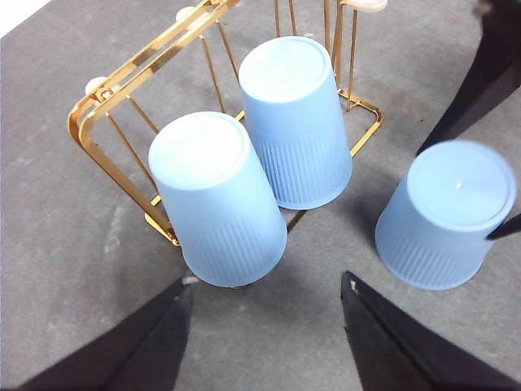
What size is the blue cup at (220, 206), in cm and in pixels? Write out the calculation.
True size: about 11.6 cm
Edges: (182, 116), (252, 281)
Size in pixels = sqrt((252 - 182)^2 + (281 - 116)^2) = 179 px
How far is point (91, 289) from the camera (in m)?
0.33
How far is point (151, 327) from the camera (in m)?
0.09
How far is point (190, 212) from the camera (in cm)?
20.5
